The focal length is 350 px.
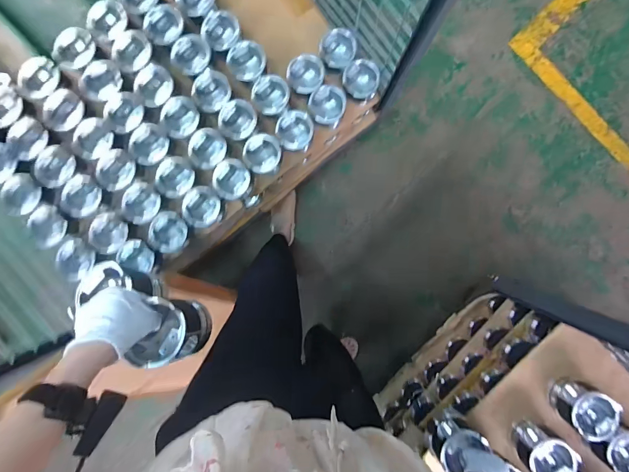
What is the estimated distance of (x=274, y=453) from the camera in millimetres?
293

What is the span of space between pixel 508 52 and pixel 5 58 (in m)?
1.851

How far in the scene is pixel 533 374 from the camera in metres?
0.820

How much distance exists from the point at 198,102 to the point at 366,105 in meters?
0.489

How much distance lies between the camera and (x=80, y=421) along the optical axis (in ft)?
1.430

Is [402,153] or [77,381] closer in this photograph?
[77,381]

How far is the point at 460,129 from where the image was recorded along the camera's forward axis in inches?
53.80

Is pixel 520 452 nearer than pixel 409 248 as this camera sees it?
Yes

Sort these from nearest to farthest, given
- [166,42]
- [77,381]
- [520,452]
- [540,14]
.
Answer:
[77,381]
[520,452]
[166,42]
[540,14]

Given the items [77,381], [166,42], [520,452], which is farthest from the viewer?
[166,42]

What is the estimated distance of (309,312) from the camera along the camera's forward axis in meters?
1.352

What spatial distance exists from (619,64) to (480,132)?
0.602 m

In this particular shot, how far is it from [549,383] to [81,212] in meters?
1.269

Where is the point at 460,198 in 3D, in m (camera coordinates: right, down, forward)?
(0.598, -0.157, 1.404)

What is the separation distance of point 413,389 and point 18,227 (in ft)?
4.023

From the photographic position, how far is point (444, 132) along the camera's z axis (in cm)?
138.7

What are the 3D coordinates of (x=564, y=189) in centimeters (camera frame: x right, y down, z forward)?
(100.9, -19.1, 135.6)

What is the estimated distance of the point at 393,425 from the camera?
1.072 meters

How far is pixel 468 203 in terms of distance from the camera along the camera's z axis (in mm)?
1405

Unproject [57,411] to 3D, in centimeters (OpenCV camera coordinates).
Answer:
(-27.7, 18.9, 41.0)

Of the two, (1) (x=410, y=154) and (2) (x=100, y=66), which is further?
(1) (x=410, y=154)

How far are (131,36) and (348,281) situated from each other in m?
1.059

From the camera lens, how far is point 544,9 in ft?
4.242
